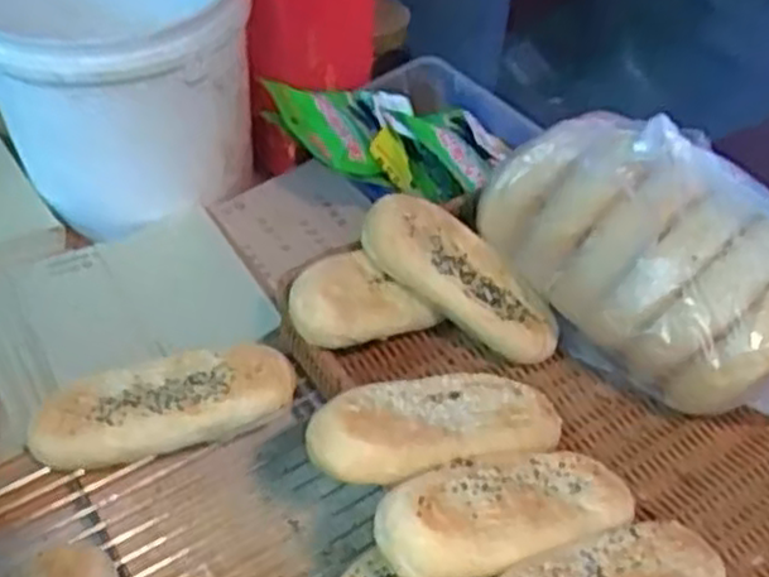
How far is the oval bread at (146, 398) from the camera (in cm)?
53.8
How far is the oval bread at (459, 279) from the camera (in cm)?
56.0
